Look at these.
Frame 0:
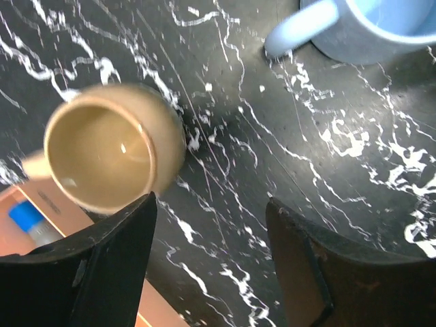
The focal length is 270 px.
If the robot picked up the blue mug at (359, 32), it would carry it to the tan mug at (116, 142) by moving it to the left in the frame.
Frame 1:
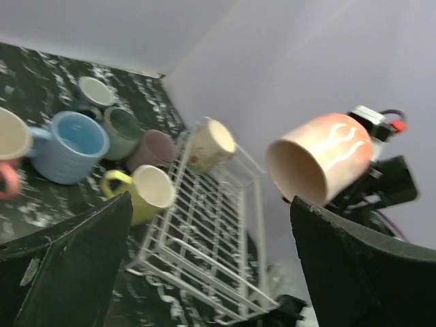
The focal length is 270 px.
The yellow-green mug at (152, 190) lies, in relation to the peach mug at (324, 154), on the left side of it in the image.
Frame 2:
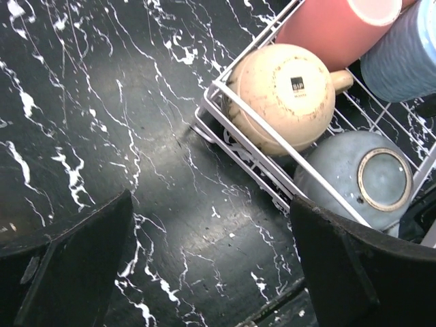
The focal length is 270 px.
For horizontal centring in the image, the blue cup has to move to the left.
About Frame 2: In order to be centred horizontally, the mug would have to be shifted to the left.
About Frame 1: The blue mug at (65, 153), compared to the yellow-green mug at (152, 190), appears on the left side in the image.
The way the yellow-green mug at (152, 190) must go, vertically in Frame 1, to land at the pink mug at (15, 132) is up.
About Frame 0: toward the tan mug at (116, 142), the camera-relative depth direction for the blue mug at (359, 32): farther
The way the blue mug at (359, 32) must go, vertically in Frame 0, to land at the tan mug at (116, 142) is down.
